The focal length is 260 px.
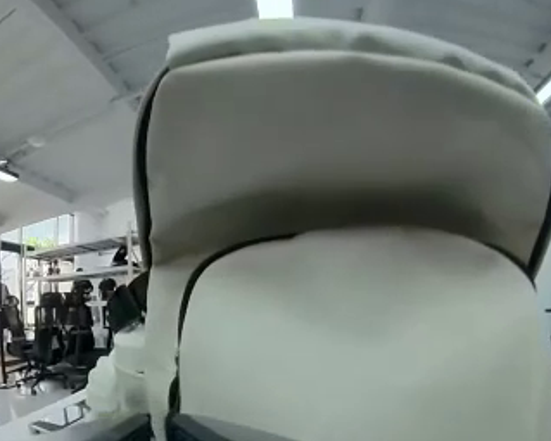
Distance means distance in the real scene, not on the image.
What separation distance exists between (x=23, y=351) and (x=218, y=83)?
344.4 cm

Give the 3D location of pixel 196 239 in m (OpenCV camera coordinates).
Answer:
(-0.052, 0.012, 0.169)

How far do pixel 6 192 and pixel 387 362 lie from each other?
4.456 m

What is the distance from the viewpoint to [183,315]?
0.131 meters

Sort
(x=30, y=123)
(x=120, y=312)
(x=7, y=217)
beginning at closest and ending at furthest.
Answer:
(x=120, y=312)
(x=30, y=123)
(x=7, y=217)

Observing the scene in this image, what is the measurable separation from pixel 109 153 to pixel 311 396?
3.361 meters

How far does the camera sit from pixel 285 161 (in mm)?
145

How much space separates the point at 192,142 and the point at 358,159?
0.282ft

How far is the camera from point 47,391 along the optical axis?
1.594 metres

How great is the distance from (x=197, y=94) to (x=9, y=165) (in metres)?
3.698

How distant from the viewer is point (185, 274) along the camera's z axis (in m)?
0.161

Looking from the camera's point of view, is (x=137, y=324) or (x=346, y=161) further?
(x=137, y=324)

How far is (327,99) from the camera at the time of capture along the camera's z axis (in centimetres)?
12.8

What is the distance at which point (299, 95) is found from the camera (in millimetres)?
127

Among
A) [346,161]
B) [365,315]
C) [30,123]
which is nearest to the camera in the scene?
[365,315]

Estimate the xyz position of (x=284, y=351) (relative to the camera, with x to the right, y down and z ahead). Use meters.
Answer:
(0.007, 0.060, 0.115)

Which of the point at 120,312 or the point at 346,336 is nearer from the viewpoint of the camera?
the point at 346,336

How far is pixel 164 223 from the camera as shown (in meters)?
0.166

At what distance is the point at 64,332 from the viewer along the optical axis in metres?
1.909

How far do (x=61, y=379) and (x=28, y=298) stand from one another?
4.410 feet

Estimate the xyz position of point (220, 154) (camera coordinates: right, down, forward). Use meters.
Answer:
(-0.028, -0.035, 0.141)

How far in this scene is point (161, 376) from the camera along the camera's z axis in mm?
124

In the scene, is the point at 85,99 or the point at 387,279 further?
the point at 85,99
